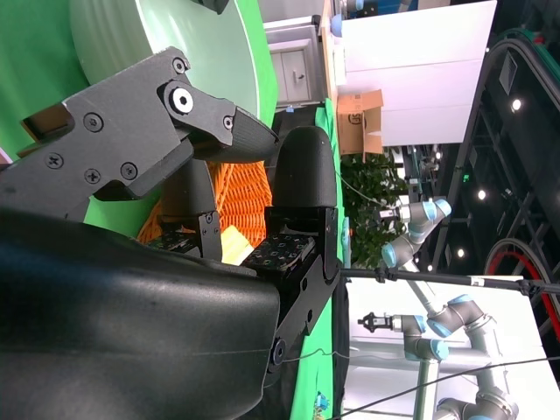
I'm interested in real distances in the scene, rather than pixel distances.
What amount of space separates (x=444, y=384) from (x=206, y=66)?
1.81m

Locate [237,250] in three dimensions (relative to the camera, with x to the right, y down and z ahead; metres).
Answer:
(-0.058, 0.052, 0.425)

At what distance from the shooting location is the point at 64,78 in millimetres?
254

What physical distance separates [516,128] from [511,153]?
418 mm

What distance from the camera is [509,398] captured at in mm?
1443

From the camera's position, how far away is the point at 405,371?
1.67 meters

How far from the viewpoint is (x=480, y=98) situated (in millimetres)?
5241

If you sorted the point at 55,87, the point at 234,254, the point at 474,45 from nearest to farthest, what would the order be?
the point at 55,87, the point at 234,254, the point at 474,45

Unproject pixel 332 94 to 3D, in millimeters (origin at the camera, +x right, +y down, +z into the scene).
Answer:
(325, -777, 2308)

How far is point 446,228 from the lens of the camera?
6162 mm

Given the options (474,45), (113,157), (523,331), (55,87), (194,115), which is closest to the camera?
(113,157)

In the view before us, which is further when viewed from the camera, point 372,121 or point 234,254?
point 372,121

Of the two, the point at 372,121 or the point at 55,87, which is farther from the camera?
the point at 372,121

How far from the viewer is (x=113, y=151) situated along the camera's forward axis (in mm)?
91

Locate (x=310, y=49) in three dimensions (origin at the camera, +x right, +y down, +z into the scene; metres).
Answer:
(0.171, -1.055, 2.233)

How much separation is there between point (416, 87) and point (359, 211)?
2.66 metres

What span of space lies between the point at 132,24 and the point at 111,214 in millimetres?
160

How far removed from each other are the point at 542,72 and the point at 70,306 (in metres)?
4.83

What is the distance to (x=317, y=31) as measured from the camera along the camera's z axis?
2138mm

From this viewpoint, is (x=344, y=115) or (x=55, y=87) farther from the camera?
(x=344, y=115)

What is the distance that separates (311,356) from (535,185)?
15.443 ft

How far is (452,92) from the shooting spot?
8.586 feet

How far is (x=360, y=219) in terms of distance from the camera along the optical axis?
5038 mm
